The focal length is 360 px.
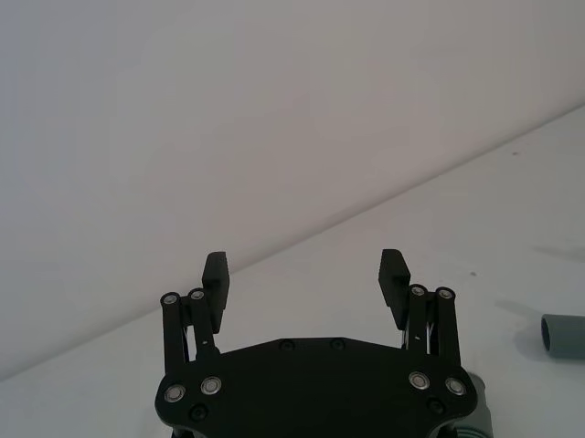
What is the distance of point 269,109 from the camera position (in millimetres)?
360

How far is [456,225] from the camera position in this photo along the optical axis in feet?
1.211

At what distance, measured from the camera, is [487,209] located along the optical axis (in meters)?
0.388

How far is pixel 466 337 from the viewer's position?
0.833ft

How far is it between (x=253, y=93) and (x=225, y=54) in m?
0.044

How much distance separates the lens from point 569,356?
0.232m

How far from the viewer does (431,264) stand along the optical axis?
323 millimetres

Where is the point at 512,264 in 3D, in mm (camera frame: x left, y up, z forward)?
(-193, -38, 311)

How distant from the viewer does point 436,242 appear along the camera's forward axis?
349 millimetres

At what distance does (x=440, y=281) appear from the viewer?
0.304 metres

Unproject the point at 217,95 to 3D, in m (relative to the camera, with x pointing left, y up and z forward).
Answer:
(0.068, 0.115, 0.329)

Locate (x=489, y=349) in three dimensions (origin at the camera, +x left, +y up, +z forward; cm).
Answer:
(-13.5, -8.8, 24.4)

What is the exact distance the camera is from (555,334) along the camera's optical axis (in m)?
0.231
